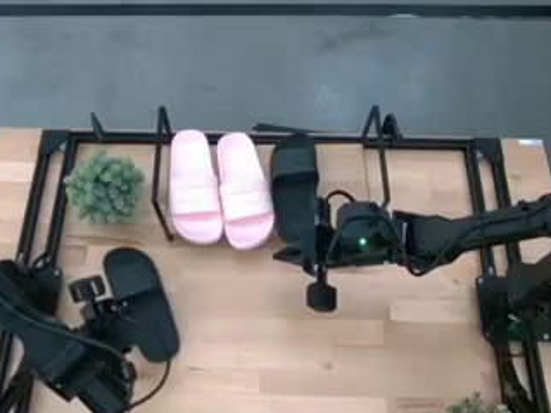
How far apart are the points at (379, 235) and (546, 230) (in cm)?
21.4
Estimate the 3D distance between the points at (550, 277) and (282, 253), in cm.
41.7
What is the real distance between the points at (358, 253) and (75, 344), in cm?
43.1
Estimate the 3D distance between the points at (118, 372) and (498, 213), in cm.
61.2
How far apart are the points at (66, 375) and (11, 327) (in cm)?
9.1
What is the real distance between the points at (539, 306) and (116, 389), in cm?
68.9
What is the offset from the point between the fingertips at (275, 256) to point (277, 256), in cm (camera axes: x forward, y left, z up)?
-1.0, -0.3, 0.0
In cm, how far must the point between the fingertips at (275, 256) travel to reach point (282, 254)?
1.6
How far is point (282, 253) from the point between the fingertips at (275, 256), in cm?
2.0
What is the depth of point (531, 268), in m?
0.898
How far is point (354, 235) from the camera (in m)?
0.776
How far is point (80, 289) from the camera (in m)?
0.854
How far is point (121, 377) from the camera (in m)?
0.868
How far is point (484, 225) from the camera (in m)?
0.752
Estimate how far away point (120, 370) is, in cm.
86.6
